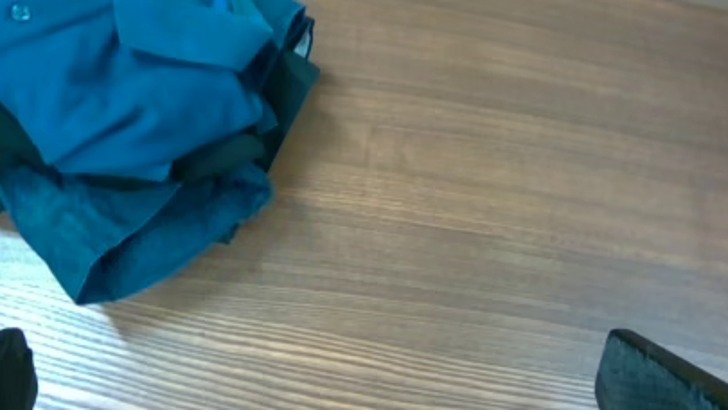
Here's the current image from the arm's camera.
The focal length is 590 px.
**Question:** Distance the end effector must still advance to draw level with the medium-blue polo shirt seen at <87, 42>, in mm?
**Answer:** Something like 312 mm.

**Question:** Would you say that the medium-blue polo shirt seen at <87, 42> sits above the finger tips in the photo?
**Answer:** Yes.

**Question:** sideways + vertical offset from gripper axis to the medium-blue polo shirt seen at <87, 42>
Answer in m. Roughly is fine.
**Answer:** You'd move 0.16 m to the left and 0.03 m down.

